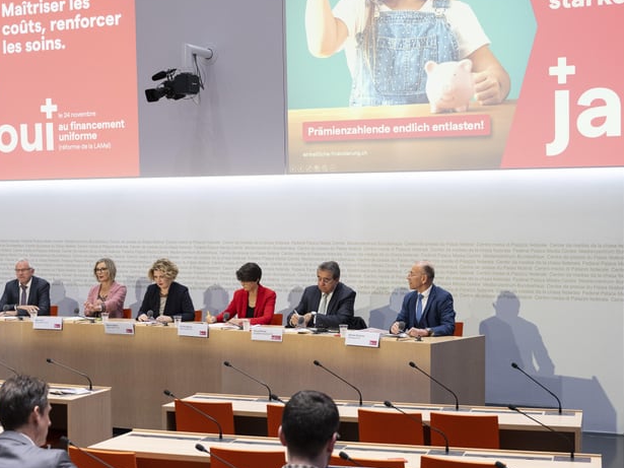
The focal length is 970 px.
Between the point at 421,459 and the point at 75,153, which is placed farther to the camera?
the point at 75,153

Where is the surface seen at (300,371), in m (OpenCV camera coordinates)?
(-0.08, 0.99, 7.04)

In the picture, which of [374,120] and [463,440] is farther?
[374,120]

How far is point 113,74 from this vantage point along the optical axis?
9817mm

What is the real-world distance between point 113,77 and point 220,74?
1202 millimetres

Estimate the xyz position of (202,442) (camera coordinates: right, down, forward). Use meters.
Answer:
(-0.56, 1.07, 4.96)

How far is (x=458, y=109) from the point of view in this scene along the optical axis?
848 centimetres

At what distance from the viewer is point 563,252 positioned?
8361 millimetres

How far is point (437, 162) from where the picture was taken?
8588 mm

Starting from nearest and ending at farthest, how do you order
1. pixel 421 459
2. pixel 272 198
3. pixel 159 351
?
1. pixel 421 459
2. pixel 159 351
3. pixel 272 198

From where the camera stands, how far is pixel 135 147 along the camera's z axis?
32.0 ft

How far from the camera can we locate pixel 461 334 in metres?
7.96

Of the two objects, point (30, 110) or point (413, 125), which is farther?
point (30, 110)

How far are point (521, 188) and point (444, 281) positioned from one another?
3.49 feet

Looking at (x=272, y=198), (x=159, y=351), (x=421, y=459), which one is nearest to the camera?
(x=421, y=459)

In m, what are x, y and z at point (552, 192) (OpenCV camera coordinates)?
(2.05, -0.35, 8.37)

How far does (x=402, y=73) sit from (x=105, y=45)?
319cm

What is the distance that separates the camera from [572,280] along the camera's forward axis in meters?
8.32

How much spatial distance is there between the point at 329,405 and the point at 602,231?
5838 mm

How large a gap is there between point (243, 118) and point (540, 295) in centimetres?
323

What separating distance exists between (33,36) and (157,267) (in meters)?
3.33

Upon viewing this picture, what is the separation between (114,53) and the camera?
980cm

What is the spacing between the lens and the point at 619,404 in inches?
324
